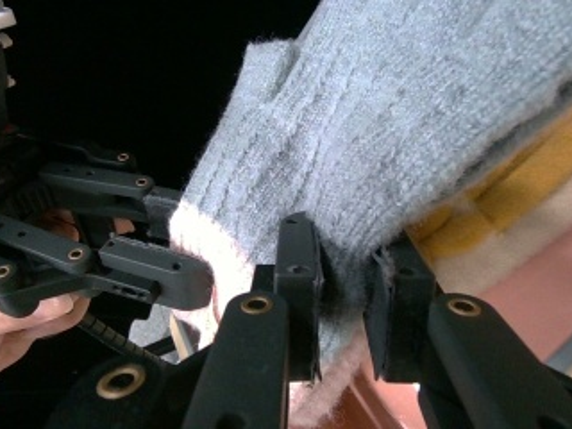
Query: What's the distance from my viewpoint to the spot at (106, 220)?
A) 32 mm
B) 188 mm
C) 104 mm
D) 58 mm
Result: B) 188 mm
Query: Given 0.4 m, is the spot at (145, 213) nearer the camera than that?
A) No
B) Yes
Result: B) Yes
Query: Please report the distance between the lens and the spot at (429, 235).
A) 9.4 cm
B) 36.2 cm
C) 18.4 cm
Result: C) 18.4 cm
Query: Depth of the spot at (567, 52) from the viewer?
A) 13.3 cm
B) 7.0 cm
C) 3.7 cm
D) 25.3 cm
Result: B) 7.0 cm
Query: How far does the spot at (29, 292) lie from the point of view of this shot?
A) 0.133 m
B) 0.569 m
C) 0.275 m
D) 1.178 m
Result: A) 0.133 m
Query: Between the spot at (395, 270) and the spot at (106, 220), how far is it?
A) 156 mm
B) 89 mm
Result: A) 156 mm
